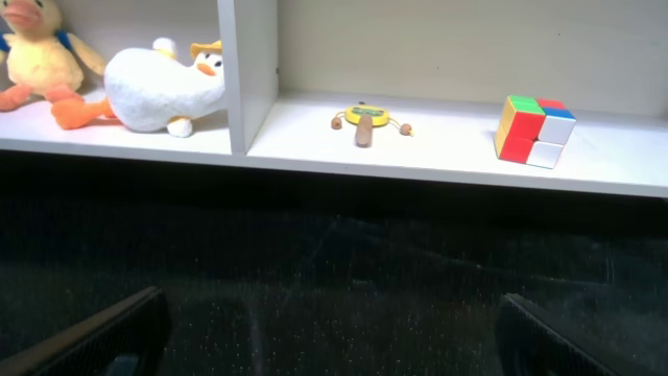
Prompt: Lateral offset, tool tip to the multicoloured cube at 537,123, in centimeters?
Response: Right by 17.6 centimeters.

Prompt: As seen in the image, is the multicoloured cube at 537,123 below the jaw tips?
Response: No.

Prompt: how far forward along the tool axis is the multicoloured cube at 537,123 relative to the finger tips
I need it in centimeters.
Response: Roughly 22.1 centimeters.

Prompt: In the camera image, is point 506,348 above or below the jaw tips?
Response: Below.

